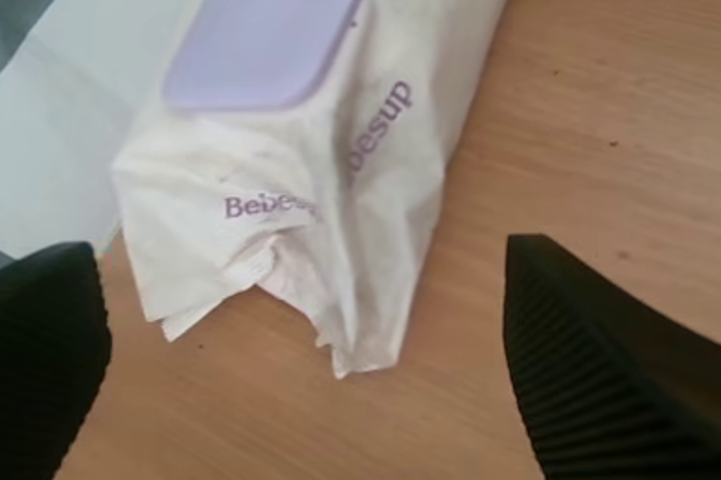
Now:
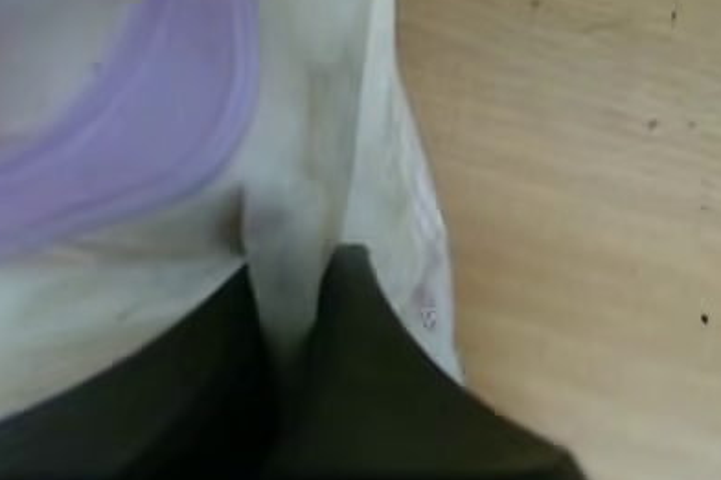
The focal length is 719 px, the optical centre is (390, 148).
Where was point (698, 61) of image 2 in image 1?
[655, 110]
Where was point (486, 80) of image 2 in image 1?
[524, 118]
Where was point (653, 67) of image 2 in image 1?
[626, 113]
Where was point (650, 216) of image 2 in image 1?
[606, 197]
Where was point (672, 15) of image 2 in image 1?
[645, 82]
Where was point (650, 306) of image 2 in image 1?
[596, 245]
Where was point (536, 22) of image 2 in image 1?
[559, 86]
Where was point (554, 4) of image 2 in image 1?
[572, 75]
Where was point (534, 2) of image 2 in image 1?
[560, 74]
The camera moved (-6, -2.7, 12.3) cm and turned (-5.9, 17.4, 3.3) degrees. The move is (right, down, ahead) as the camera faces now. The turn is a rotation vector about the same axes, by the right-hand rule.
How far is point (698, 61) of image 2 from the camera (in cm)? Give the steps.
Match in image 1: (655, 110)
Lens distortion: small
Corrected for the turn = (655, 110) rotated by (5.9, -17.4, -3.3) degrees = (423, 31)
Disparity in x = 423 - 698 = -275 px
Pixels from centre = 423 - 390 = 33 px
Depth = (focal length * move right - pixels from centre * move ahead) / disparity = (719 * (-6) - 33 * 12.3) / (-275) = (-4314 - 405.9) / (-275) = -4719.9 / (-275) = 17.2 cm
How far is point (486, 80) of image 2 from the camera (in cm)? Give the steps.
Match in image 1: (524, 118)
Lens distortion: small
Corrected for the turn = (524, 118) rotated by (5.9, -17.4, -3.3) degrees = (300, 42)
Disparity in x = 300 - 486 = -186 px
Pixels from centre = 300 - 390 = -90 px
Depth = (focal length * move right - pixels from centre * move ahead) / disparity = (719 * (-6) - (-90) * 12.3) / (-186) = (-4314 - (-1107)) / (-186) = -3207 / (-186) = 17.2 cm
